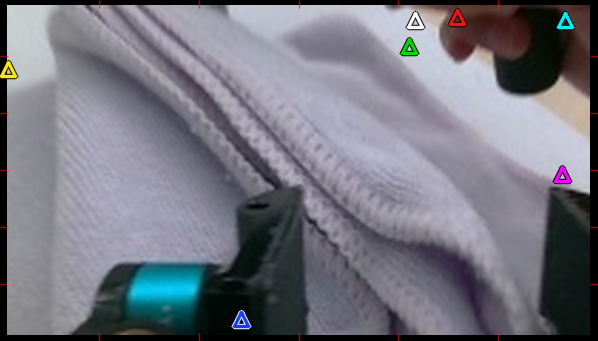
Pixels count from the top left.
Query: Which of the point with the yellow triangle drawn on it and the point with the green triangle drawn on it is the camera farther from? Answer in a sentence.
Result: Looking at the point with the yellow triangle drawn on it and the point with the green triangle drawn on it, the one further back is the point with the green triangle drawn on it.
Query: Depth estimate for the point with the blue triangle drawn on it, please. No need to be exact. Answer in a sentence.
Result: The range from the camera to the point with the blue triangle drawn on it is 7 cm.
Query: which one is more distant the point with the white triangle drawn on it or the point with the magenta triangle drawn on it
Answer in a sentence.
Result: Of the point with the white triangle drawn on it and the point with the magenta triangle drawn on it, the more remote from the camera is the point with the white triangle drawn on it.
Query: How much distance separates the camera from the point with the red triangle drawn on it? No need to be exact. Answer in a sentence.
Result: The z-distance from the camera to the point with the red triangle drawn on it is 20 cm.
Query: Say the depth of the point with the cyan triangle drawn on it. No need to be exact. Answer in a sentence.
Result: The point with the cyan triangle drawn on it has a depth from the camera of 20 cm.
